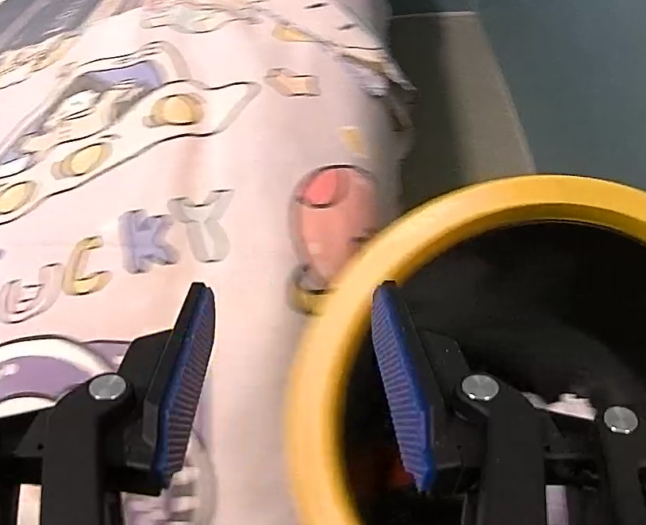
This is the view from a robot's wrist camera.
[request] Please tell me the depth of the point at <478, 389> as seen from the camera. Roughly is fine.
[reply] ~0.08 m
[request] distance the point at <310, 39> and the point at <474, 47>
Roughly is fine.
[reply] ~1.02 m
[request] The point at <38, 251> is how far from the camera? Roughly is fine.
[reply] ~0.35 m
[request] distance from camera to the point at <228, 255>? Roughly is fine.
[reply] ~0.35 m
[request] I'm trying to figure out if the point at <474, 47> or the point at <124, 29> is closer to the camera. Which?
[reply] the point at <124, 29>
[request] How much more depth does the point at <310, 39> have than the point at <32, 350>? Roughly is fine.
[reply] ~0.27 m
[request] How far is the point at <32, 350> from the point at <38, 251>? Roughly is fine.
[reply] ~0.10 m
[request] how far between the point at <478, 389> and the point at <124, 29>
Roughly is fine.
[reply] ~0.66 m
